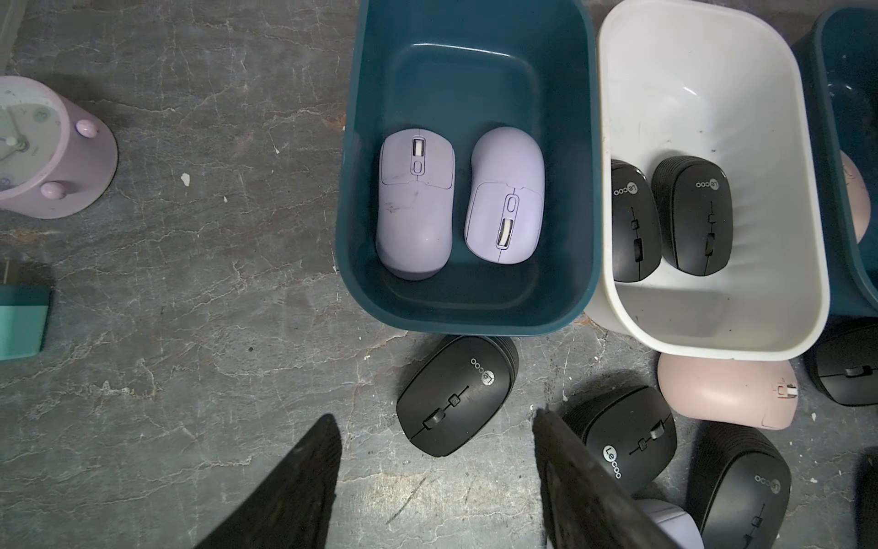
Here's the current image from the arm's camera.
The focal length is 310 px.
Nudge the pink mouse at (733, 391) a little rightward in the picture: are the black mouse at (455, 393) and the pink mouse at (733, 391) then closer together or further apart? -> further apart
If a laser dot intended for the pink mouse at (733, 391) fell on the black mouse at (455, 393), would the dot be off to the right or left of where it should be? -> left
